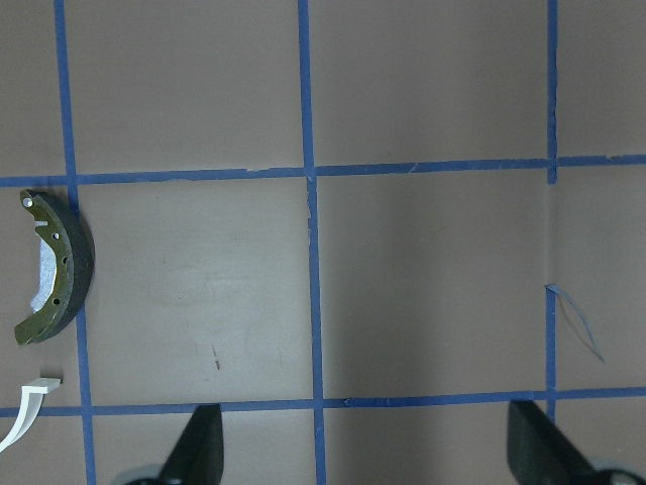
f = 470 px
Should you shift left or right to be lined up with the brake shoe near (55, 267)? Return JSON.
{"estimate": "left"}
Along the gripper's pointing direction, would the brake shoe near (55, 267) lie beyond a 50 cm advance? Return JSON.
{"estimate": false}
